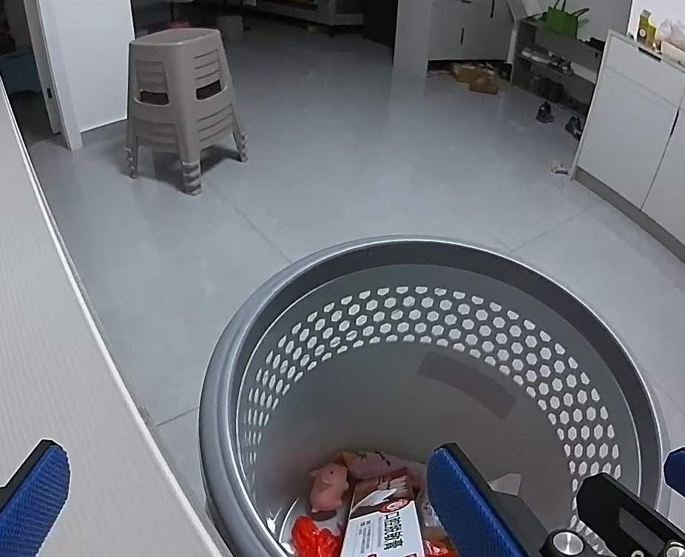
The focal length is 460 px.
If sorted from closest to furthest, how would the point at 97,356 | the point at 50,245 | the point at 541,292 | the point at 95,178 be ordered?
1. the point at 97,356
2. the point at 50,245
3. the point at 541,292
4. the point at 95,178

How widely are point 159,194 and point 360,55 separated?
259.4 cm

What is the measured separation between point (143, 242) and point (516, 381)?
134.0 centimetres

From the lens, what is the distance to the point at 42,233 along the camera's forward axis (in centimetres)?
24.2

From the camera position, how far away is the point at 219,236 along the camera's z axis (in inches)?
57.30

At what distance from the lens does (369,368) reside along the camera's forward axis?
1.171 ft

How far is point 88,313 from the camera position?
0.650ft

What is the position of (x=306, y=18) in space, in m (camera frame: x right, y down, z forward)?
(-0.232, -2.581, 3.984)

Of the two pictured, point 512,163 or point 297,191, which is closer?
point 297,191

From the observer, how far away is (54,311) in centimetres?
19.5

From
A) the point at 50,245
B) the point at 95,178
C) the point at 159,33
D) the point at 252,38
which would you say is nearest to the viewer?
the point at 50,245

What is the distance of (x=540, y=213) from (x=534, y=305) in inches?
67.85

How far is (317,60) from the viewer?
3.27 m

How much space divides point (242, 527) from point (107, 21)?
225.3cm

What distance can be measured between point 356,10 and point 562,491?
4593 millimetres

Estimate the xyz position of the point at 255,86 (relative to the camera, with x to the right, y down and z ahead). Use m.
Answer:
(-0.501, -1.228, 2.664)

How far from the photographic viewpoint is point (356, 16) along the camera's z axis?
12.971ft

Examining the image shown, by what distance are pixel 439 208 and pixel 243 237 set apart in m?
0.77

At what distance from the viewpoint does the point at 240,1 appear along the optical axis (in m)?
4.09

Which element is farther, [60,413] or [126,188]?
[126,188]

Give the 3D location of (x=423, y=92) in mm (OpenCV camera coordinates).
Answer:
(596, -1269, 2908)

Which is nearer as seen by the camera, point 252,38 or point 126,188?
point 126,188

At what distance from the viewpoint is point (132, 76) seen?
4.730 feet
